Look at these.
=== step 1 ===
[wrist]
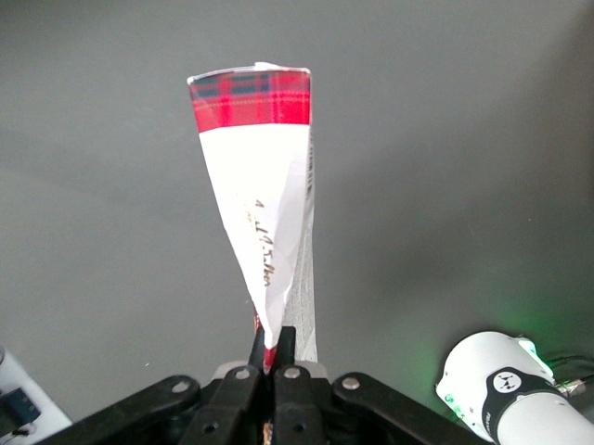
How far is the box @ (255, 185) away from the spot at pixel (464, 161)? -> It comes to 0.526 m.
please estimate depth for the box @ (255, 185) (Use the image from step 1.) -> Roughly 0.127 m.
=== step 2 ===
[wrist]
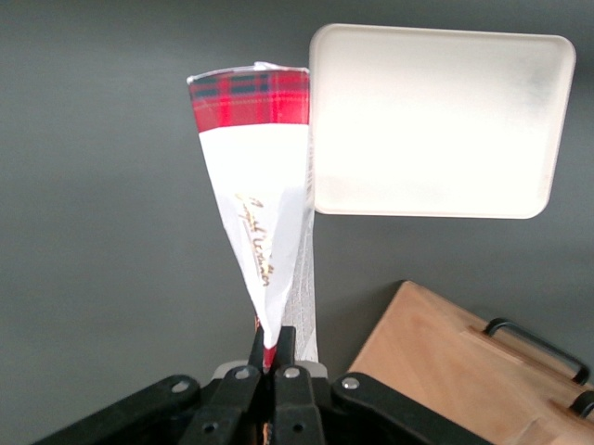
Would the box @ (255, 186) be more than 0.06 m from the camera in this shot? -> yes
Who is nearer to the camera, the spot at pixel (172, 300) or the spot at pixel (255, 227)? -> The spot at pixel (255, 227), I think.
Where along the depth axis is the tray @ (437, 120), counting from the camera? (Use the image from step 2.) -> 0.538 m from the camera.
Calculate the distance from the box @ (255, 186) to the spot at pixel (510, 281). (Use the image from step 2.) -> 0.614 m or so.
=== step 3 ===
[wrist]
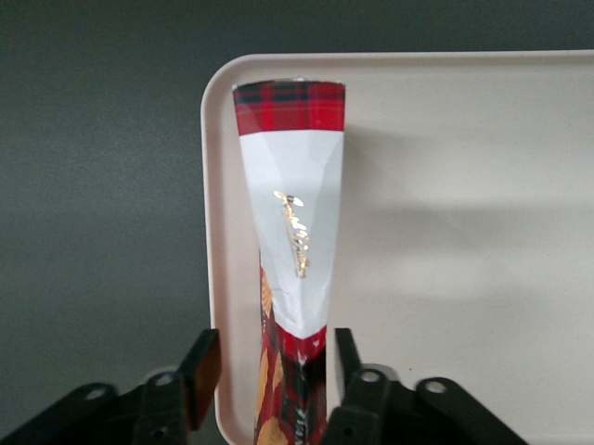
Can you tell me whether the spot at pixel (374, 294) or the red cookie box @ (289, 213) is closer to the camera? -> Closer: the red cookie box @ (289, 213)
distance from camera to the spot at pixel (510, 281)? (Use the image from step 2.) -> It's 0.605 m away.
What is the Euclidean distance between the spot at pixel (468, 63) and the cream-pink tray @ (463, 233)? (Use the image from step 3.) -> Straight line: 0.107 m.
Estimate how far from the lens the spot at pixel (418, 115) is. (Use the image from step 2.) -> Estimated at 0.535 m.
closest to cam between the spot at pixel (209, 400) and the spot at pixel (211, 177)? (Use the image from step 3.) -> I'd say the spot at pixel (209, 400).
